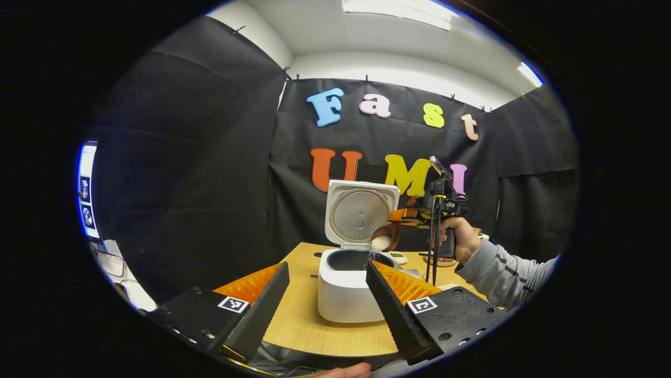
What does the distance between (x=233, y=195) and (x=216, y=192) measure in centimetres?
10.4

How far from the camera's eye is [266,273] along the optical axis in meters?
0.114

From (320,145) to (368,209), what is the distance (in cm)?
63.0

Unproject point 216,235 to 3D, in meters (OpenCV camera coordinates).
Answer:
(-0.558, 0.233, 0.607)

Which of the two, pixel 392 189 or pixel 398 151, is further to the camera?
pixel 398 151

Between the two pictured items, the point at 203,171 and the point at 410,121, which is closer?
the point at 203,171

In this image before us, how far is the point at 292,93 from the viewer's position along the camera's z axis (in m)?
0.948

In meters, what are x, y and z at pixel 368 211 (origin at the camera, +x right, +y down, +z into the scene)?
(0.101, 0.070, 0.506)

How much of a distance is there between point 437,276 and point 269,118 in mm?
1264

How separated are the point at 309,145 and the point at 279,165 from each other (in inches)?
9.11

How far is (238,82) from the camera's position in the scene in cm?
55.2

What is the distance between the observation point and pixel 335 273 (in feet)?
0.974

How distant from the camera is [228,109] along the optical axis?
1.878 ft

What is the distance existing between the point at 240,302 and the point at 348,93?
123.2cm

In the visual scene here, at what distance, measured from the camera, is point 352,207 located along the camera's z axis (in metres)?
0.502

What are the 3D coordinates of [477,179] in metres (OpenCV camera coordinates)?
(1.048, -0.097, 0.909)

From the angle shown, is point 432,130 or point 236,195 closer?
point 236,195

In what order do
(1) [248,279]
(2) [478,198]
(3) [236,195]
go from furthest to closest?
(2) [478,198], (3) [236,195], (1) [248,279]

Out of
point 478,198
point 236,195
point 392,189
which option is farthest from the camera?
point 478,198

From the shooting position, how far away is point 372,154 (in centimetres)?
97.3

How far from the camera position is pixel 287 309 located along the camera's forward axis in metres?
0.321

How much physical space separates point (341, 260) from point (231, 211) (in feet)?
1.931

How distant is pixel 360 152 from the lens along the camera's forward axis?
97.4cm
